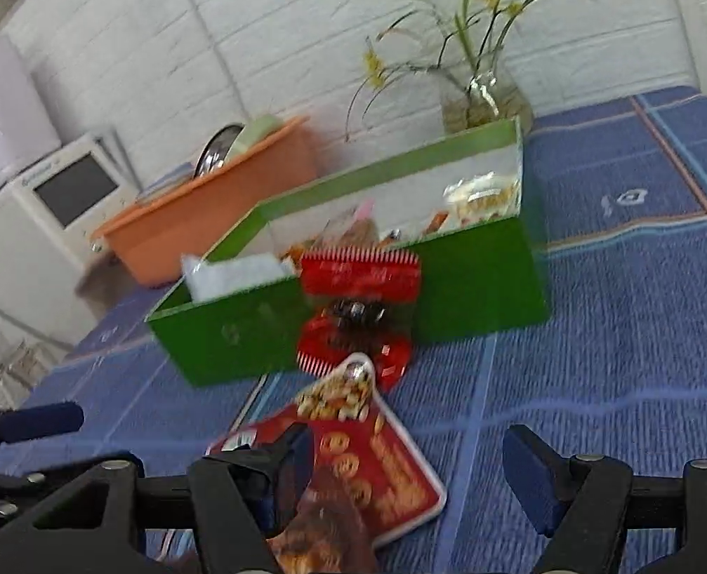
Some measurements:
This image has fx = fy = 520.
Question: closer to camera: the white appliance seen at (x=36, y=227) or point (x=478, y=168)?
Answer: point (x=478, y=168)

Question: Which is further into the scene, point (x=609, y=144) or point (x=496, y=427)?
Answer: point (x=609, y=144)

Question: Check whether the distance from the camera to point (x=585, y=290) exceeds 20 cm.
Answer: yes

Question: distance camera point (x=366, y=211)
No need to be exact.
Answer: 36 cm

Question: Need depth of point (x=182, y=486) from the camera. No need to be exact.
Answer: 9 cm

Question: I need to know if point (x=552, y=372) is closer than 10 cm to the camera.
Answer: no

